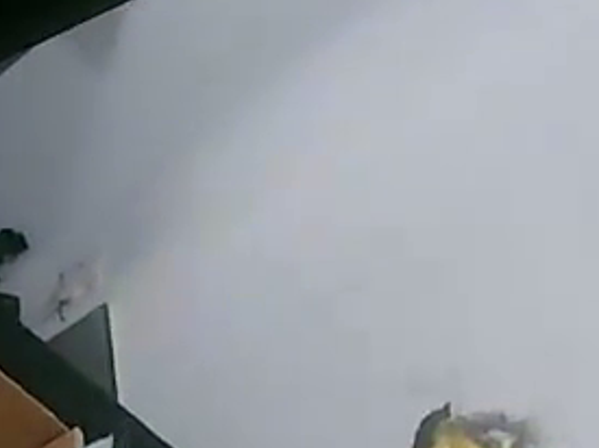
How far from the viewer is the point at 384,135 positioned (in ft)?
3.91

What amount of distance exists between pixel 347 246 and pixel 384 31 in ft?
0.94

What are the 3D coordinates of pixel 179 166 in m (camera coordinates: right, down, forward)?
(-0.188, -0.090, 1.558)

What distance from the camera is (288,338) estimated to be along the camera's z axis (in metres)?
1.23

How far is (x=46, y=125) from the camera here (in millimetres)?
1703

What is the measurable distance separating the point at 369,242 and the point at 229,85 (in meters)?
0.48

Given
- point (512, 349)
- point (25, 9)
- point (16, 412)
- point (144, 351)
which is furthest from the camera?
point (144, 351)

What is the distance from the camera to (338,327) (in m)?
1.15

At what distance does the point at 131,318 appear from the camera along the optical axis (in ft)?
4.91

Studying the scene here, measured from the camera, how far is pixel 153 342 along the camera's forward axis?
4.687 feet

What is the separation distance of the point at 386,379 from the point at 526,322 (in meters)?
0.18

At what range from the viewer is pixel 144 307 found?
148.3 centimetres

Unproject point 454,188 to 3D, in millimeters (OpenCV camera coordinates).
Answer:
(165, -38, 1080)

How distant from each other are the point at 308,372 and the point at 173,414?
0.823ft

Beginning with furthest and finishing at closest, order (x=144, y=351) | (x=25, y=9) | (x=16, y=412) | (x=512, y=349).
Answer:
1. (x=144, y=351)
2. (x=512, y=349)
3. (x=25, y=9)
4. (x=16, y=412)

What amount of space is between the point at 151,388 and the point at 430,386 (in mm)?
526

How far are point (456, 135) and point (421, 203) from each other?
3.24 inches

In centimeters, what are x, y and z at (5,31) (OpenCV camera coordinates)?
(-16.8, -11.0, 57.1)

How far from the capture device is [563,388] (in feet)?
2.89

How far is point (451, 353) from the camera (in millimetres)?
979

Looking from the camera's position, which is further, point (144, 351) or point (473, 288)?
point (144, 351)

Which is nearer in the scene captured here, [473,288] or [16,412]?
[16,412]

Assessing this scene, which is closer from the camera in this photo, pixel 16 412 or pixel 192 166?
pixel 16 412
